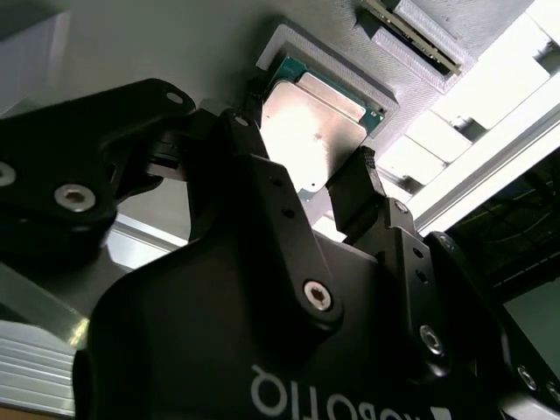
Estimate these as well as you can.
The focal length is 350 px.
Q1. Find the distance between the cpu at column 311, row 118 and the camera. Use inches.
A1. 5.7

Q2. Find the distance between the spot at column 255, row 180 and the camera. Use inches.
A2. 3.5

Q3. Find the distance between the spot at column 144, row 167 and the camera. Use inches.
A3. 4.2

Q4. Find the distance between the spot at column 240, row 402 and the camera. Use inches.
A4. 2.2

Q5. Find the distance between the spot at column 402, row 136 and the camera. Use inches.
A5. 6.7

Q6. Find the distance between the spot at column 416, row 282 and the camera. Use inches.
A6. 3.5

